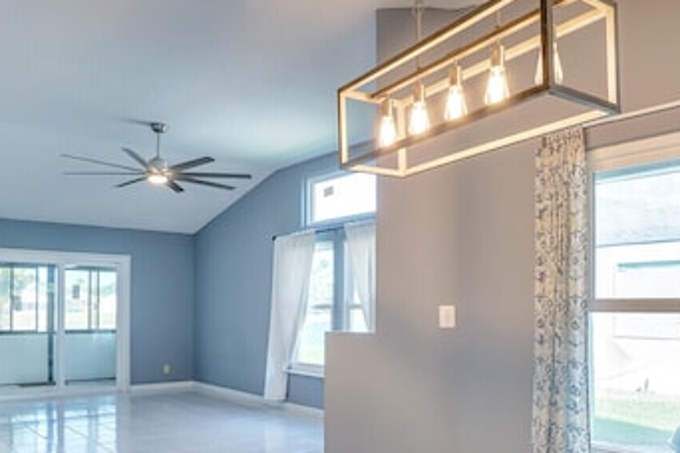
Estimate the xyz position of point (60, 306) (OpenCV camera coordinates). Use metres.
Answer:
(-3.87, 1.15, 8.40)

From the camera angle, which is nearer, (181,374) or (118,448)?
(118,448)

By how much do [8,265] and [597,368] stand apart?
25.4 feet

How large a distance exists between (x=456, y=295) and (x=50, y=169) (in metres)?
5.53

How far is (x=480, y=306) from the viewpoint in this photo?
3221 mm

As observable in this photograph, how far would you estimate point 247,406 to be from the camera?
744cm

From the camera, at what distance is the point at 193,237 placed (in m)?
9.45

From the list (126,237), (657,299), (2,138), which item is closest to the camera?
(657,299)

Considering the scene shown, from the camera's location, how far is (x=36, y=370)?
27.1ft

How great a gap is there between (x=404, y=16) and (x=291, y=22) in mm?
678

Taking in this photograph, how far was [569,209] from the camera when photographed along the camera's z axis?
9.25 ft

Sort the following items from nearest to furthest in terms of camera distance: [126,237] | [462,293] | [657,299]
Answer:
[657,299], [462,293], [126,237]

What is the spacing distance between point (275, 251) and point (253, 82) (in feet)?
9.80

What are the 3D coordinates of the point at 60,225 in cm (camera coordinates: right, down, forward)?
(-381, 3, 841)

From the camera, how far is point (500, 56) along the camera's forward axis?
63.0 inches

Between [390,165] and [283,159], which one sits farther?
[283,159]

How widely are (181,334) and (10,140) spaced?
3820 mm

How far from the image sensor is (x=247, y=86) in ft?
16.0

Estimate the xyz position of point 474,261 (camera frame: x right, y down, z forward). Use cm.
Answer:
(74, 20, 328)

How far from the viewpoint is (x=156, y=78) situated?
15.4ft

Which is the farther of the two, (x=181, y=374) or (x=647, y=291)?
(x=181, y=374)

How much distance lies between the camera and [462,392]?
10.7 ft

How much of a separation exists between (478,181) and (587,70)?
754 mm
